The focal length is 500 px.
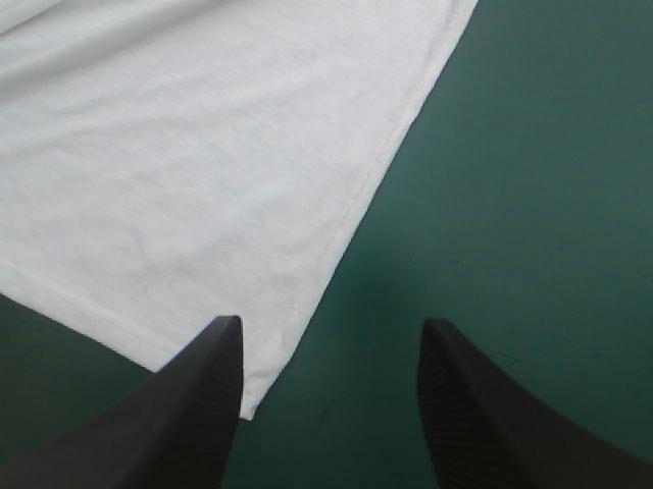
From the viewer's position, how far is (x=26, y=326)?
0.306 m

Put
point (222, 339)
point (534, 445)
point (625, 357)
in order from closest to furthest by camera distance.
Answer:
point (534, 445)
point (222, 339)
point (625, 357)

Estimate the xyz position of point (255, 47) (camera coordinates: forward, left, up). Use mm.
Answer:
(306, 42, 105)

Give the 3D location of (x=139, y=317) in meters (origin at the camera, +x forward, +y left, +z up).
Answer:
(0.301, 0.110, -0.057)

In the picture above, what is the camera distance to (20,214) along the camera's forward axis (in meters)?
0.305

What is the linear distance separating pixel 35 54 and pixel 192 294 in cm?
17.8

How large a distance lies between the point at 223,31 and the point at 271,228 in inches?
4.89

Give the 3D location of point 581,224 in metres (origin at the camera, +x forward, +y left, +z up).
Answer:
(0.283, -0.143, -0.002)

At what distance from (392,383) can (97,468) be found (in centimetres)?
24.1

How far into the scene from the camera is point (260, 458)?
0.289 meters

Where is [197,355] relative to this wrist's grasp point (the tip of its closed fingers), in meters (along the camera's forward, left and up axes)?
(-0.025, 0.026, 0.006)

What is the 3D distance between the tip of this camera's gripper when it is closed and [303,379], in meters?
0.178

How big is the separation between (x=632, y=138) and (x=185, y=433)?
29.3 cm

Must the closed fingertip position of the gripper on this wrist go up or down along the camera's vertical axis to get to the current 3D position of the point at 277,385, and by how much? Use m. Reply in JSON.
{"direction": "down", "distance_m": 0.063}

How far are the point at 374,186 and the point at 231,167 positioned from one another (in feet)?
0.284

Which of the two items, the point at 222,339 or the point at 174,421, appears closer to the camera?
the point at 174,421

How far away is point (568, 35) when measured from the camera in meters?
0.291

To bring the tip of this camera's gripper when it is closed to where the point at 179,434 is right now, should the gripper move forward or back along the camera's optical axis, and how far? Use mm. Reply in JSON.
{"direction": "back", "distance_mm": 47}

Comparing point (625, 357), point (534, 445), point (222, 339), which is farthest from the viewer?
point (625, 357)

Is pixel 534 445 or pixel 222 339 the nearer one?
pixel 534 445

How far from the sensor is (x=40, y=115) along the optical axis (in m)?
0.309

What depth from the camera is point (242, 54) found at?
0.306 meters

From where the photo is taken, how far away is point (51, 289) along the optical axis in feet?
0.998

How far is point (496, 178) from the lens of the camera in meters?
0.289

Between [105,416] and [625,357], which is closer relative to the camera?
[105,416]

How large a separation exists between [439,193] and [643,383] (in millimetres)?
149

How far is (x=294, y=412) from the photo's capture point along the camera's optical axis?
289mm
